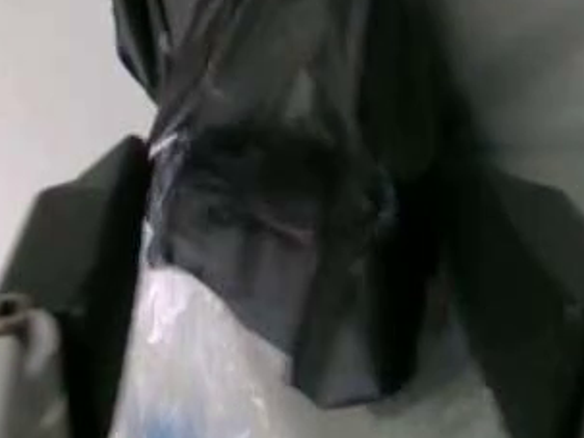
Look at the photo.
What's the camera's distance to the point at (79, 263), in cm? 9.4 cm or so.
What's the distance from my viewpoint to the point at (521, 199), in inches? Around 4.3 in.
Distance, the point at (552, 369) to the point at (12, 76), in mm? About 186 mm, straight-line.
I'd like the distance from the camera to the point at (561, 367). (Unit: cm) Approximately 9.5 cm.
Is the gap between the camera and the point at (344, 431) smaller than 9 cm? no
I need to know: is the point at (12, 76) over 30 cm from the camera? no
